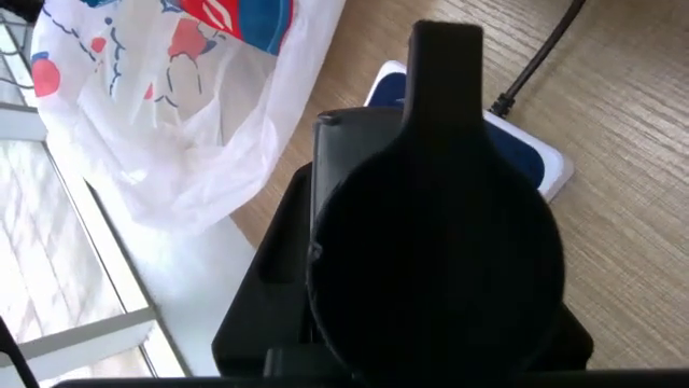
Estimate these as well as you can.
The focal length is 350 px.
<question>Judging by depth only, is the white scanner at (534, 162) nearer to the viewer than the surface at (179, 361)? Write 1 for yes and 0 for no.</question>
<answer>1</answer>
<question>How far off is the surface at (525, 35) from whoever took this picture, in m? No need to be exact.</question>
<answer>0.17 meters</answer>
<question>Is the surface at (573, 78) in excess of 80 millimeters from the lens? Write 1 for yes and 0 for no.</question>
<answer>1</answer>
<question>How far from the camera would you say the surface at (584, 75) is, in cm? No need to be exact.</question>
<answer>16 centimeters</answer>
